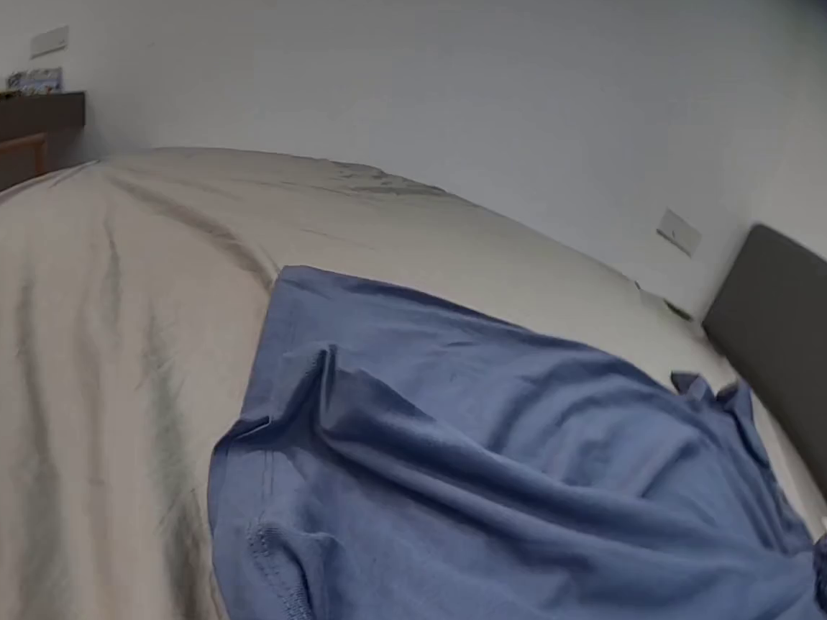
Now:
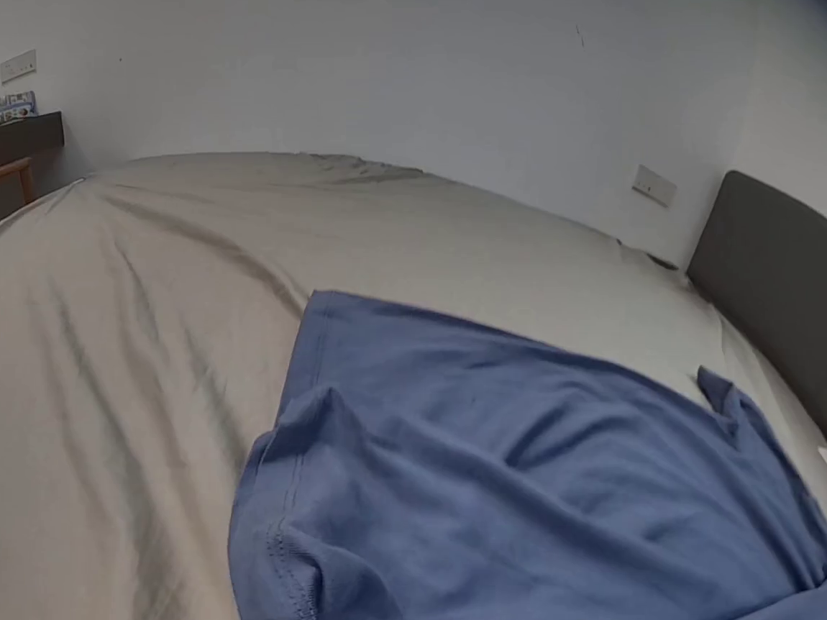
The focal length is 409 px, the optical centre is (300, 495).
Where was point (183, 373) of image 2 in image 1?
[135, 365]
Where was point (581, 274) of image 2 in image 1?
[601, 310]
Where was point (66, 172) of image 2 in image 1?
[83, 152]
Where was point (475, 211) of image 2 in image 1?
[496, 235]
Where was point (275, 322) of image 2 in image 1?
[257, 317]
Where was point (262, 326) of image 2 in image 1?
[240, 320]
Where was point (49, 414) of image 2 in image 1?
out of view
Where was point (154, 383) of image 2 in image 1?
[99, 373]
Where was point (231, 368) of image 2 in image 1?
[191, 364]
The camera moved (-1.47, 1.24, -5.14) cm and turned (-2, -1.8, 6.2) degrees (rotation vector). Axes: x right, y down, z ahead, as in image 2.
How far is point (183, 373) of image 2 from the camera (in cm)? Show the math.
In image 1: (135, 365)
Lens distortion: too large to triangulate
Depth by eye ≈ 26.1 cm
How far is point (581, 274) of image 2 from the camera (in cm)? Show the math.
In image 1: (601, 310)
Lens distortion: too large to triangulate
Depth by eye ≈ 52.7 cm
